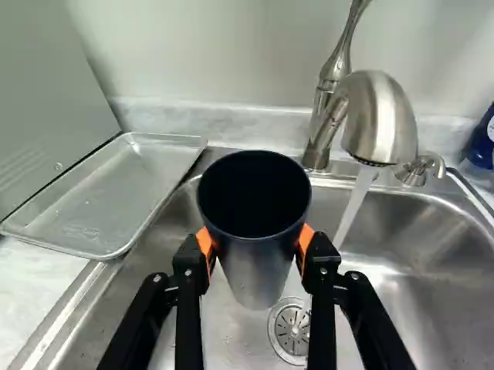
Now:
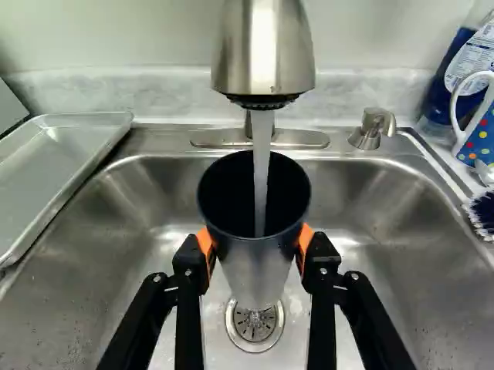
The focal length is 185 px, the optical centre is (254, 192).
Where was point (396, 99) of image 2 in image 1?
[440, 142]
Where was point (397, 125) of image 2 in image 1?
[441, 165]
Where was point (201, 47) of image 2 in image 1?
[271, 90]
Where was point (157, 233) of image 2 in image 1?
hidden
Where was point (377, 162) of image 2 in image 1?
[423, 198]
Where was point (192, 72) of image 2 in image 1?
[260, 109]
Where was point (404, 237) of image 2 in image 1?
[447, 271]
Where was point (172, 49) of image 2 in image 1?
[246, 91]
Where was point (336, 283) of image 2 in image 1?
on the gripper
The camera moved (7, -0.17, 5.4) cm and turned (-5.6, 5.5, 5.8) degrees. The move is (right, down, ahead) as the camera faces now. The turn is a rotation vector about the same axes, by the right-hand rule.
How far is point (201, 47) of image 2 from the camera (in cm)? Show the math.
Same point in image 1: (271, 90)
Lens distortion: small
Without the rotation = (271, 90) rotated by (5.6, -5.5, -5.8) degrees = (242, 65)
Disparity in x = 242 - 201 = 41 px
Pixels from centre = 242 - 254 = -12 px
Depth = (focal length * move right - pixels from centre * move ahead) / disparity = (185 * 7 - (-12) * 5.4) / 41 = (1295 - (-64.8)) / 41 = 1359.8 / 41 = 33.2 cm
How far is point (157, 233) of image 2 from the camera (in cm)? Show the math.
Same point in image 1: hidden, so can't triangulate
Depth by eye: about 41.8 cm
